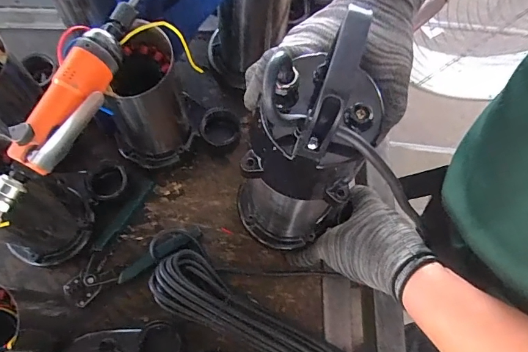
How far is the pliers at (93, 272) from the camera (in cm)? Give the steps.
Opposite edges: (155, 186), (66, 298)
True size across the view ≈ 18.8 cm
Size in pixels = √((155 - 66)² + (298 - 186)²) = 143 px
Focal length ≈ 380 px
Distance from the camera = focal length · true size / size in pixels = 380 · 18.8 / 143 = 50.0 cm
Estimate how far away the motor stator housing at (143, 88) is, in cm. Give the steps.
Opposite edges: (141, 25), (174, 163)
True size across the view ≈ 17.5 cm
Size in pixels = √((174 - 141)² + (163 - 25)²) = 142 px
Distance from the camera = focal length · true size / size in pixels = 380 · 17.5 / 142 = 46.8 cm
